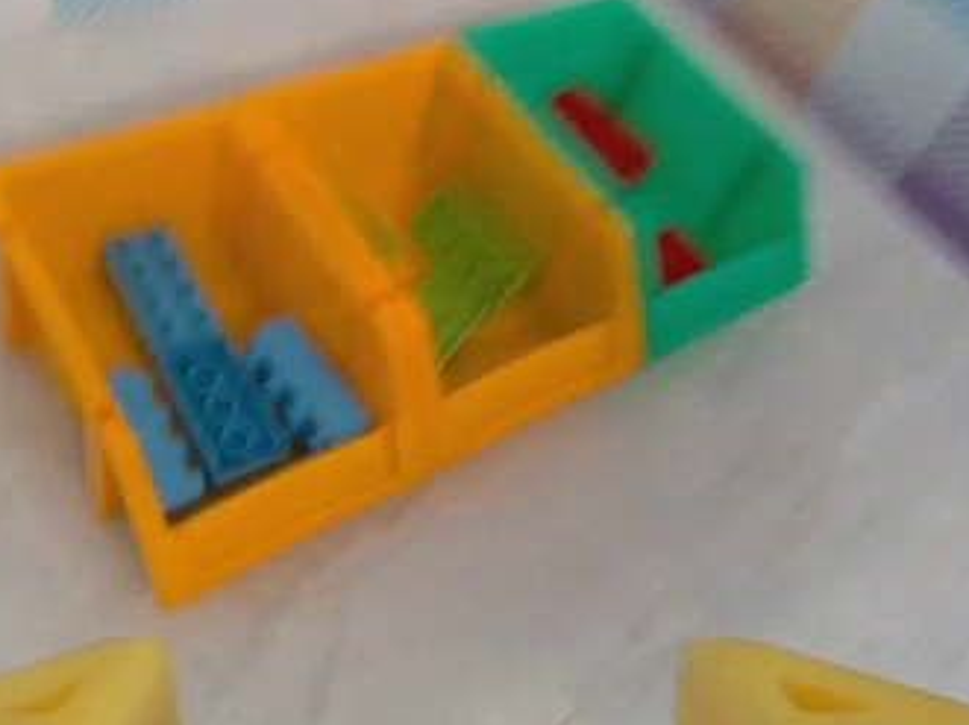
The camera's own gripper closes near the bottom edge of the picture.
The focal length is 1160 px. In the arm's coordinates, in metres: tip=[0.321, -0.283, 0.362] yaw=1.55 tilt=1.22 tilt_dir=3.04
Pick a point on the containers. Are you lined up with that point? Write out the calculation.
Containers: pixel (265, 526)
Spot straight below the gripper: below the picture
Error right in the picture ≈ 0.007 m
Error up in the picture ≈ 0.186 m
Picture right, in the arm's axes = (cos(yaw), sin(yaw)) = (cos(1.55), sin(1.55)) = (0.021, 1.000)
Picture up, in the arm's axes = (-sin(yaw), cos(yaw)) = (-1.000, 0.021)
Move = error right · picture right + error up · picture up = 0.007 · (0.021, 1.000) + 0.186 · (-1.000, 0.021) = (-0.186, 0.011) m
Target = tip + move = (0.321, -0.283) + (-0.186, 0.011) = (0.135, -0.272) m
Length of the move = √((-0.186)² + 0.011²) = 0.186 m
Lined up (within 0.02 m)? 0.186 ≥ 0.02, so no
